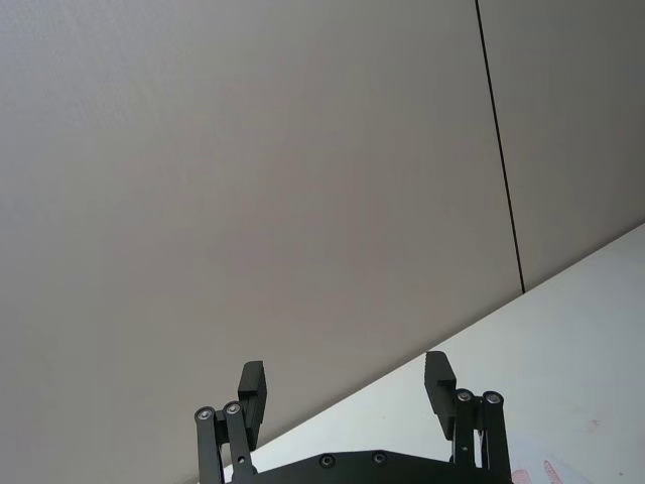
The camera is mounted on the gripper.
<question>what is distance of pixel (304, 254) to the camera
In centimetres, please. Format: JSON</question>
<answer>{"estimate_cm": 41.3}</answer>
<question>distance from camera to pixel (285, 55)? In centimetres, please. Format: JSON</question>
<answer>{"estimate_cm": 36.5}</answer>
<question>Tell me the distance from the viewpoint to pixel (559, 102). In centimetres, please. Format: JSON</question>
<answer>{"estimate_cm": 54.3}</answer>
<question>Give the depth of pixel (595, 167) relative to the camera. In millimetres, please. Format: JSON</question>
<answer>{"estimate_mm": 610}</answer>
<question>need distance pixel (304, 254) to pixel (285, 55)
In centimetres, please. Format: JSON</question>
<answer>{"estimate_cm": 19.2}</answer>
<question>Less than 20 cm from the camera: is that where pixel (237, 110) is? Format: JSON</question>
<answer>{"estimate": false}</answer>
